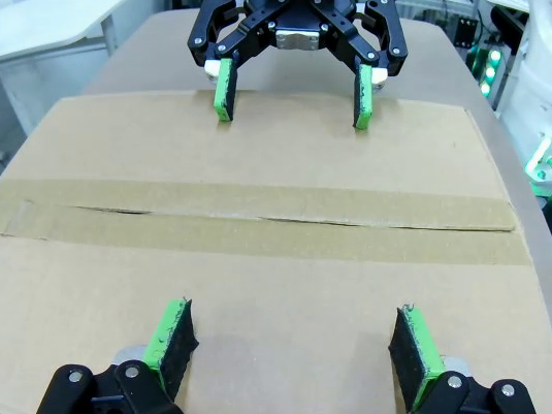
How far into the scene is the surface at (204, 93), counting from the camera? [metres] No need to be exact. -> 0.28
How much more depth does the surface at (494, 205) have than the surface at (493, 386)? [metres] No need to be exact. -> 0.11
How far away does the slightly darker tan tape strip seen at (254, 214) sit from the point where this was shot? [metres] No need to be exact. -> 0.20
